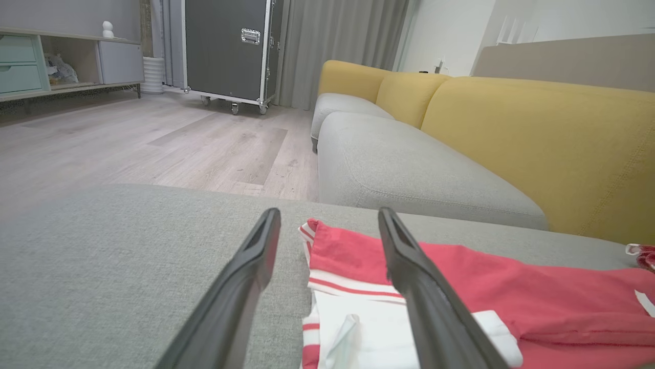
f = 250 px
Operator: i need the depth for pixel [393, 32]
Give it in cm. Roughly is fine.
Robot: Close to 317 centimetres.
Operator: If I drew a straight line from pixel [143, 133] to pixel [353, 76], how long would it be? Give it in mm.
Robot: 1946 millimetres or so.
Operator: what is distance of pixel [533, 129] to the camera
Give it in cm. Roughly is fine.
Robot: 78 centimetres, roughly.
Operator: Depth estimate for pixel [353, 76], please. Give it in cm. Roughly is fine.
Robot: The camera is 256 centimetres from pixel [353, 76].
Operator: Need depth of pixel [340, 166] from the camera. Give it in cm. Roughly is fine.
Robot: I'd say 72 centimetres.
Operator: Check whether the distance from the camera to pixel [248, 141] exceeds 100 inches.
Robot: nope
